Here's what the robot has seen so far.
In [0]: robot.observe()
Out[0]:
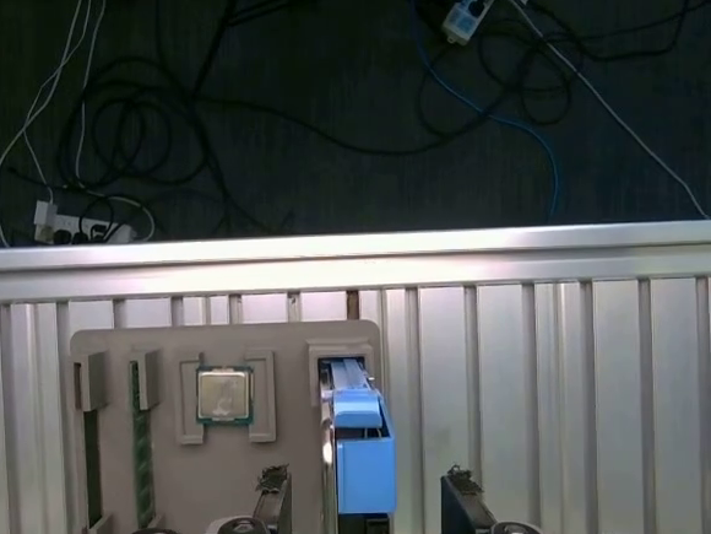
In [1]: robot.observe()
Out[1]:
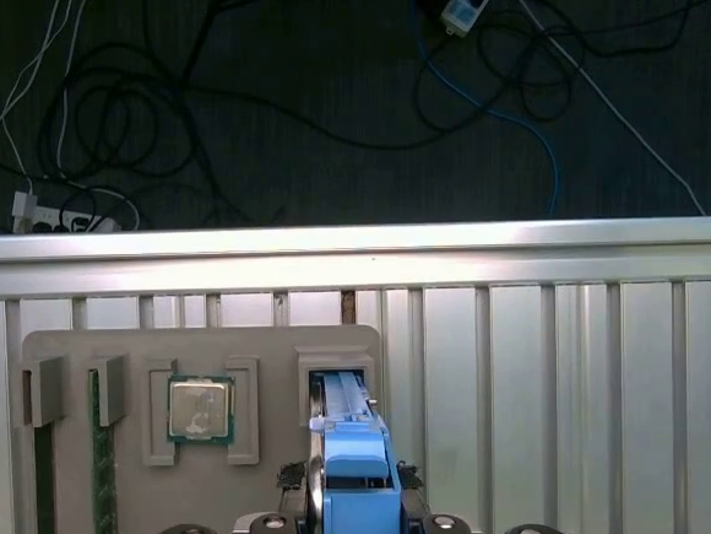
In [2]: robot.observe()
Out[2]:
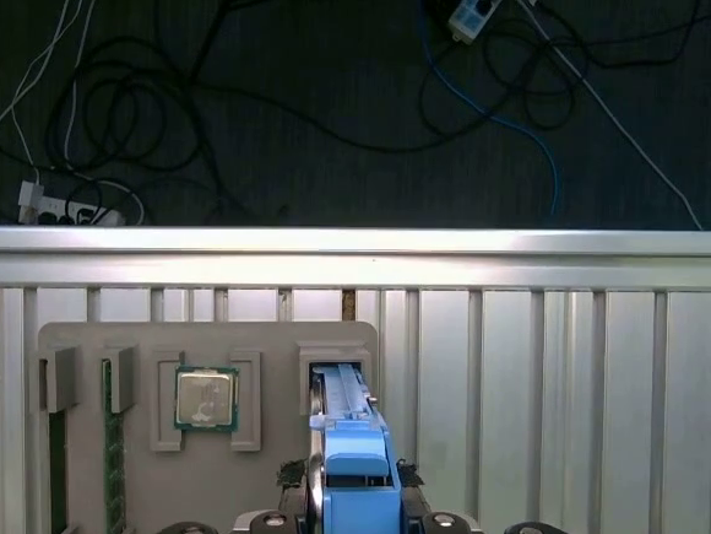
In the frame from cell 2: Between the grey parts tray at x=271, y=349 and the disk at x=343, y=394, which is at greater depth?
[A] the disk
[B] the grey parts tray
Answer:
[B] the grey parts tray
